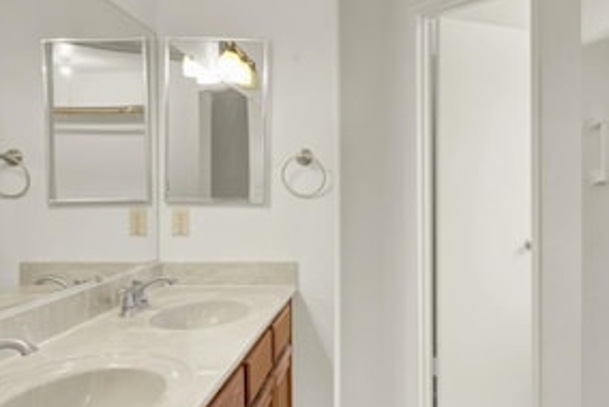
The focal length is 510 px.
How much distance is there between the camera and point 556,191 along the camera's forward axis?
1.91 m

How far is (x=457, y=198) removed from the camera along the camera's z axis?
2.53 meters

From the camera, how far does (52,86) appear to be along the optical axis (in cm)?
162

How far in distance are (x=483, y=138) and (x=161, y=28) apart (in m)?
1.62

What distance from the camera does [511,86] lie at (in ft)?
8.47

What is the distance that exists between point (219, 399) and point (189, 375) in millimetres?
93

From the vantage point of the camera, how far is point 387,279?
257 centimetres

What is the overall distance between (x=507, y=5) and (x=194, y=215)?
1796 mm

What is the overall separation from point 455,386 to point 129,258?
1.68 m

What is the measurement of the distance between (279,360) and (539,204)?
1184 mm

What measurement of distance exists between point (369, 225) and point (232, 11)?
1190 mm

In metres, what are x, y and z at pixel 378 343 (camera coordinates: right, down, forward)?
(0.40, 0.72, 2.58)

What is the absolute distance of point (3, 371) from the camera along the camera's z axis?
127 centimetres

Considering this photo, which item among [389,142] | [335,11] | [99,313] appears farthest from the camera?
[389,142]

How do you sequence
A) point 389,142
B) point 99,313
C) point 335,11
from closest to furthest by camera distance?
point 99,313, point 335,11, point 389,142

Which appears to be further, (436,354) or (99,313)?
(436,354)

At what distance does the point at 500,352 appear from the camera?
258cm

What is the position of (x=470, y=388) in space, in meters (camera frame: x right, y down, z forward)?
(0.88, 0.97, 2.55)

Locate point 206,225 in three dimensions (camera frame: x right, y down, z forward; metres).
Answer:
(-0.38, 0.09, 2.22)

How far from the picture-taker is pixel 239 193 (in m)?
2.19

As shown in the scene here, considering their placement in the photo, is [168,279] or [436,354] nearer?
[168,279]

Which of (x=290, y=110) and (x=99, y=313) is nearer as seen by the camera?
(x=99, y=313)

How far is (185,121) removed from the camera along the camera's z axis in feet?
7.19
